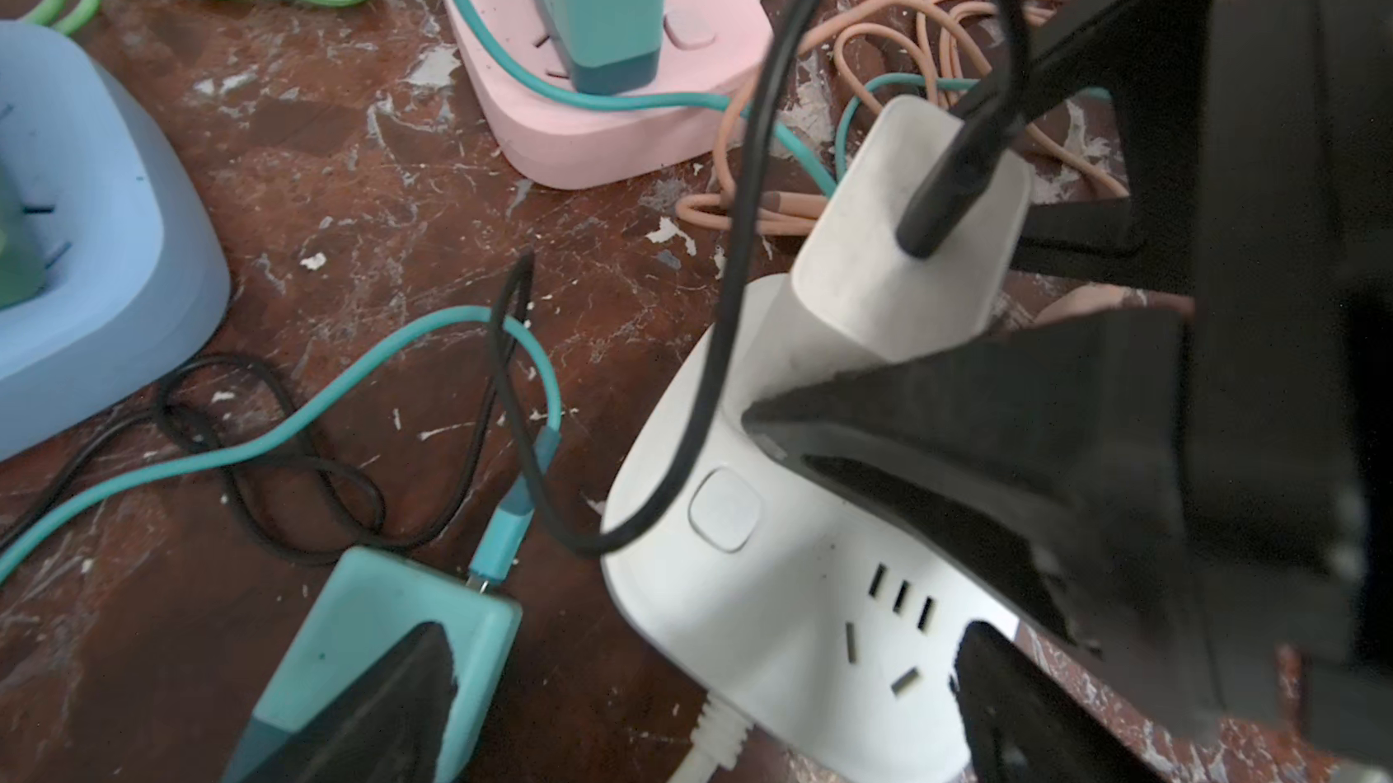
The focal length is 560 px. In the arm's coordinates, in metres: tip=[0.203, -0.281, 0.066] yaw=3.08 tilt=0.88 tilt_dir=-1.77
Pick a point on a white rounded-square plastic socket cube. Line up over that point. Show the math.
White rounded-square plastic socket cube: pixel (771, 600)
Where the gripper would land: (679, 646)
Error right in the picture: about 0.022 m
Error up in the picture: about 0.008 m
Picture right, in the arm's axes = (cos(yaw), sin(yaw)) = (cos(3.08), sin(3.08)) = (-0.998, 0.062)
Picture up, in the arm's axes = (-sin(yaw), cos(yaw)) = (-0.062, -0.998)
Move = error right * picture right + error up * picture up = 0.022 * (-0.998, 0.062) + 0.008 * (-0.062, -0.998) = (-0.022, -0.007) m
New position = tip + move = (0.203, -0.281) + (-0.022, -0.007) = (0.181, -0.288) m
Distance to move = sqrt((-0.022)^2 + (-0.007)^2) = 0.023 m
Lined up already (within 0.02 m)? 0.023 >= 0.02, so no
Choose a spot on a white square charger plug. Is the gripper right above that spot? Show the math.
White square charger plug: pixel (874, 277)
Where the gripper would land: (679, 646)
Error right in the picture: about 0.025 m
Error up in the picture: about 0.054 m
Picture right, in the arm's axes = (cos(yaw), sin(yaw)) = (cos(3.08), sin(3.08)) = (-0.998, 0.062)
Picture up, in the arm's axes = (-sin(yaw), cos(yaw)) = (-0.062, -0.998)
Move = error right * picture right + error up * picture up = 0.025 * (-0.998, 0.062) + 0.054 * (-0.062, -0.998) = (-0.028, -0.052) m
New position = tip + move = (0.203, -0.281) + (-0.028, -0.052) = (0.175, -0.333) m
Distance to move = sqrt((-0.028)^2 + (-0.052)^2) = 0.059 m
Lined up (within 0.02 m)? 0.059 >= 0.02, so no
